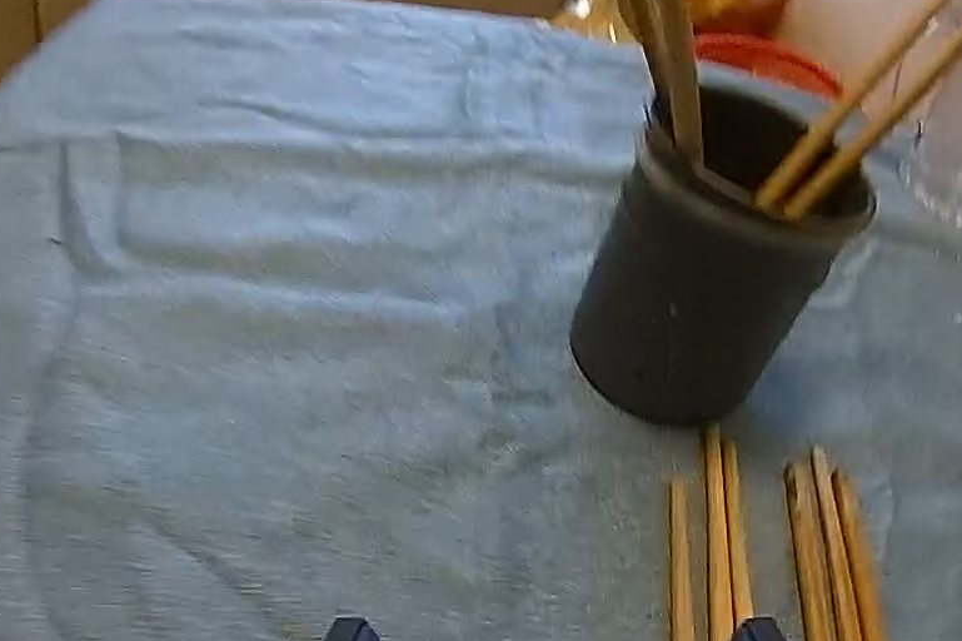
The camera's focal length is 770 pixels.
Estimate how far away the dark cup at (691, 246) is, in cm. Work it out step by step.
Real span ≈ 7.0 cm
Opposite edges: (620, 196), (794, 319)
Span in the image = √((794 - 620)² + (319 - 196)²) = 213 px
Depth = focal length × real span / span in the image = 770 × 7.0 / 213 = 25.3 cm
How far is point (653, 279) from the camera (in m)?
0.243
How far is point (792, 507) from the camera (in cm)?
26.8
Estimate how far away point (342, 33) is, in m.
0.435
